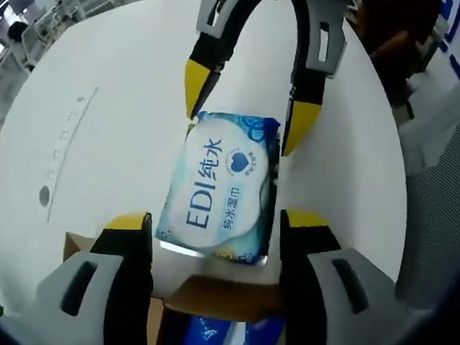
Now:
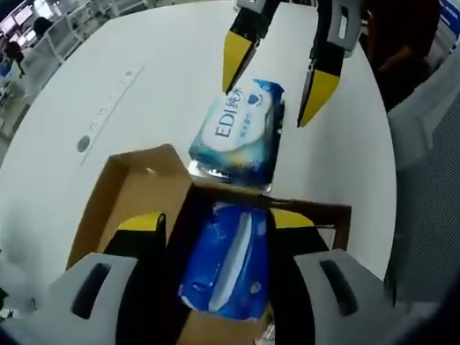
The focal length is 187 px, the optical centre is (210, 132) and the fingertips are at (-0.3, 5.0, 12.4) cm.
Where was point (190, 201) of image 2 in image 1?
[168, 319]
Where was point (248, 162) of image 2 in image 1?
[238, 256]
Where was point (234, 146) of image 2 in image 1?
[216, 241]
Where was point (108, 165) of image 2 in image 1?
[67, 242]
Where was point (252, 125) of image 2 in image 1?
[241, 208]
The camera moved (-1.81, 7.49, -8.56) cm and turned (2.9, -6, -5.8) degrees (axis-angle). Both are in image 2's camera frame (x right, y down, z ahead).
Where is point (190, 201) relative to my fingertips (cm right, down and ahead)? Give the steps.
Match in image 1: (168, 319)
Lens distortion: too large to triangulate
Depth by eye ~ 16.5 cm
Right of the camera ~ -1.9 cm
Down from the camera ~ 6.5 cm
Offset = (right, down, depth) - fingertips = (-1.9, 6.5, 16.5) - (-0.3, 5.0, 12.4) = (-1.6, 1.5, 4.1) cm
Would the fingertips close on that exact spot? no
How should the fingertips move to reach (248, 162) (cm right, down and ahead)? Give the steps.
Match in image 1: (238, 256)
Lens distortion: too large to triangulate
Depth by eye ~ 20.5 cm
Right of the camera = (x - centre x) * depth / focal length = (248 - 210) * 20.5 / 187 = 4.2 cm
Down from the camera = (y - centre y) * depth / focal length = (162 - 132) * 20.5 / 187 = 3.3 cm
Offset = (right, down, depth) - fingertips = (4.2, 3.3, 20.5) - (-0.3, 5.0, 12.4) = (4.5, -1.7, 8.1) cm
Would the fingertips close on that exact spot? no
